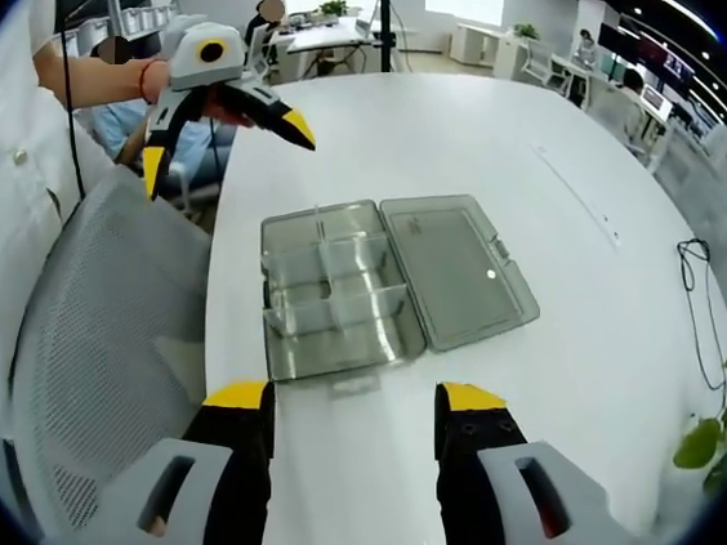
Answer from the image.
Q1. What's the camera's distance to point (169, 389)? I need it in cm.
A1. Approx. 18.4 cm

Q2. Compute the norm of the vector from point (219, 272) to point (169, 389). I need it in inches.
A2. Approx. 5.5 in

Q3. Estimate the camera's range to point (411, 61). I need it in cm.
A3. Approx. 316.8 cm

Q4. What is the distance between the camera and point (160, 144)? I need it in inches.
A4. Approx. 5.9 in

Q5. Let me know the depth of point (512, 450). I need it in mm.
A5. Approx. 56 mm

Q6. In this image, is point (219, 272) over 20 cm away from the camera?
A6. Yes

